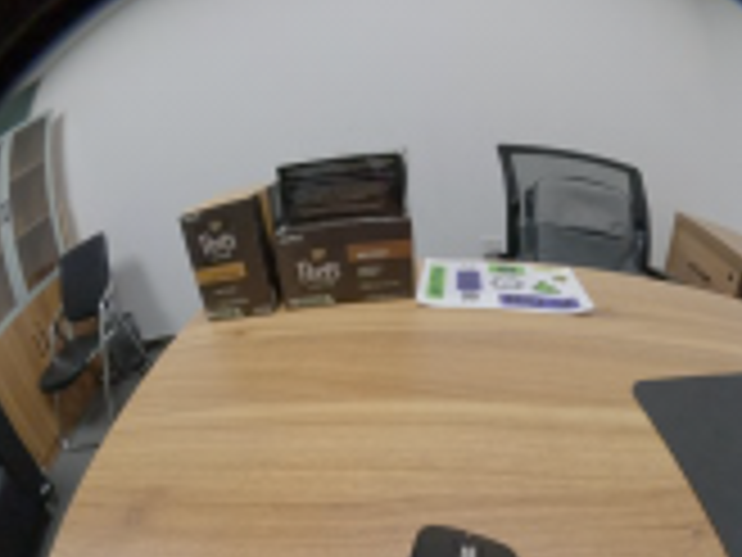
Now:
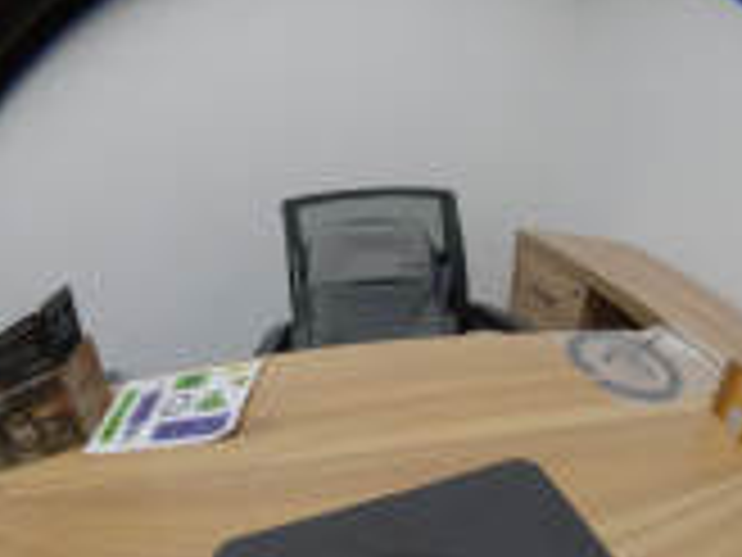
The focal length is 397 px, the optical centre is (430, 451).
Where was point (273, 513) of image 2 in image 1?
[657, 370]
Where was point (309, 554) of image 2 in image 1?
[695, 398]
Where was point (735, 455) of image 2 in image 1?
out of view
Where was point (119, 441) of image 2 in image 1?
[459, 300]
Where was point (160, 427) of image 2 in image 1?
[504, 296]
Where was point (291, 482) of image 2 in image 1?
[656, 354]
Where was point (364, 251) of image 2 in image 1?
[580, 203]
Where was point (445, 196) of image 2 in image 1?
[633, 173]
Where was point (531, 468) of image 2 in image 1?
out of view
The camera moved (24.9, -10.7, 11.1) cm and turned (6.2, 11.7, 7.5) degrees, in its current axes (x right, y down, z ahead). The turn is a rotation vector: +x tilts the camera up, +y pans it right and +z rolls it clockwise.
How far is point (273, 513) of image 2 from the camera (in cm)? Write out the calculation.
Match in image 1: (657, 370)
Lens distortion: too large to triangulate
Depth ≈ 26.6 cm
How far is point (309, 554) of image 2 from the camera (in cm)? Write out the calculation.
Match in image 1: (695, 398)
Lens distortion: too large to triangulate
Depth ≈ 24.1 cm
